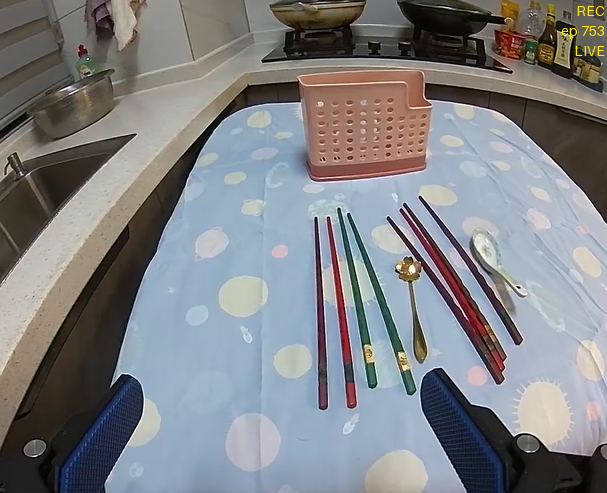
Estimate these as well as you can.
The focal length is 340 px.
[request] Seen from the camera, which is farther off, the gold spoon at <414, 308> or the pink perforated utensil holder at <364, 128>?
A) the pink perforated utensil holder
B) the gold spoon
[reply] A) the pink perforated utensil holder
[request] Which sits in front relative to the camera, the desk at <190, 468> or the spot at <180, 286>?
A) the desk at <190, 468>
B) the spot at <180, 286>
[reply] A) the desk at <190, 468>
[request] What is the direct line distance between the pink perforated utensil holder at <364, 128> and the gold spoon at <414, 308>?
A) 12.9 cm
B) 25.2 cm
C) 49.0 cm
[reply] B) 25.2 cm
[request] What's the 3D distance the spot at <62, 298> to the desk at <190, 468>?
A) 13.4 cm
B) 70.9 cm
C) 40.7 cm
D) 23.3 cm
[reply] D) 23.3 cm
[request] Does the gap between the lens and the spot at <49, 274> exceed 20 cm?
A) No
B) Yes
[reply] B) Yes
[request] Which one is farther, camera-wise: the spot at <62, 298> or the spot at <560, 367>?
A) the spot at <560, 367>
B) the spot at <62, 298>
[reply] B) the spot at <62, 298>
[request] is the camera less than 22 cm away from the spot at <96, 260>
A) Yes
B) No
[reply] B) No
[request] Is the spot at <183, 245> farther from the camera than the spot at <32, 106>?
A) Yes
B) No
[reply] B) No
